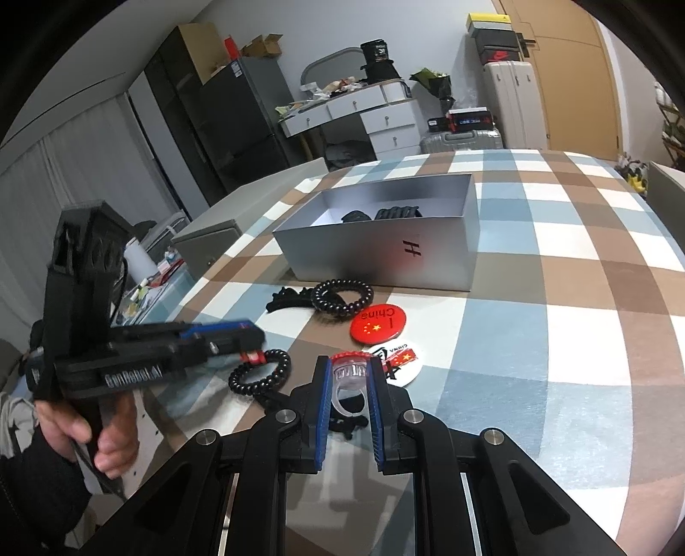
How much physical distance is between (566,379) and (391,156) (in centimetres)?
180.1

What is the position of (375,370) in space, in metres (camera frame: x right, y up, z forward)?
(0.011, -0.031, 0.108)

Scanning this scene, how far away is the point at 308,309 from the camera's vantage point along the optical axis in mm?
245

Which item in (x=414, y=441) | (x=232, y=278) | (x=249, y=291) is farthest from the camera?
(x=232, y=278)

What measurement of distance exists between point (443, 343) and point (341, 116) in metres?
1.785

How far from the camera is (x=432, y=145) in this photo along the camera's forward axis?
1.232 metres

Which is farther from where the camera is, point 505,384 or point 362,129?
point 362,129

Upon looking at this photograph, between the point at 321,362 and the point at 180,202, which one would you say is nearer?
the point at 321,362

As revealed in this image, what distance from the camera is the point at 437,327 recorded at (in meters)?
0.178

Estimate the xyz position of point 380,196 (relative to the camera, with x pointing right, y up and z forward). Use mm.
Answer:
(33, 109, 273)

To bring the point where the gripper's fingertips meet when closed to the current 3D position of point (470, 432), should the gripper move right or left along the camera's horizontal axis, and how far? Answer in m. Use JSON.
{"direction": "right", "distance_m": 0.063}

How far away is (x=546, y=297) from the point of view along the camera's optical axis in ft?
0.514

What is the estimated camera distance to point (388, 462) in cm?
6.5

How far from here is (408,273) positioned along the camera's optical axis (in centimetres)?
20.7

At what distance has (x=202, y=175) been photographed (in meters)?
2.281

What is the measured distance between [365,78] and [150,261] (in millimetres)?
1749

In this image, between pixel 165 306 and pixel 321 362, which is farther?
pixel 165 306

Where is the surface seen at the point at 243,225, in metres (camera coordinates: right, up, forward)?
(-0.214, 0.143, 0.490)

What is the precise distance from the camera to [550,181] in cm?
27.8

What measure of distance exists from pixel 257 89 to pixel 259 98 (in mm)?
91

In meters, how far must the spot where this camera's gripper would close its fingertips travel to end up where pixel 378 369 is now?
0.025

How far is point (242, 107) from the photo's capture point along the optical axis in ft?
5.137

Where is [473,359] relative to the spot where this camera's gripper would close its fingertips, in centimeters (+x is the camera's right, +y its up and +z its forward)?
(7.6, -0.3, 1.9)

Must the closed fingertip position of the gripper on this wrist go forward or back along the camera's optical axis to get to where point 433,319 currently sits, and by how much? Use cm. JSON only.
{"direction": "forward", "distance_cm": 5.5}

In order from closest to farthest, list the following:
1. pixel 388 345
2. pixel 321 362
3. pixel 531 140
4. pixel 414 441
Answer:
pixel 414 441, pixel 321 362, pixel 388 345, pixel 531 140

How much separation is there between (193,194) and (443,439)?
10.741 feet

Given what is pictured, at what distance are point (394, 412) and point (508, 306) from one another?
0.135m
